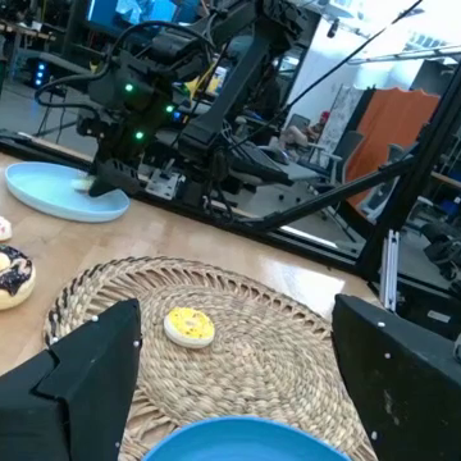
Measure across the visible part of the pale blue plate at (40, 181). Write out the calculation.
Real span ≈ 17.9 cm
Edge pixels: (5, 175), (126, 210)
Span in the image = sqrt((126 - 5)^2 + (210 - 175)^2) = 126 px
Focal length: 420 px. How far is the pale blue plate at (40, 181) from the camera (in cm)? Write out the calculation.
Depth = focal length * real span / span in the image = 420 * 17.9 / 126 = 59.7 cm
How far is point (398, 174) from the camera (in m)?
0.713
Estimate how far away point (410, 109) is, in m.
3.341
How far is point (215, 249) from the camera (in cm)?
67.1
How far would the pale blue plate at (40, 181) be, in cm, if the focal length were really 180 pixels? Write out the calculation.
Depth = focal length * real span / span in the image = 180 * 17.9 / 126 = 25.6 cm
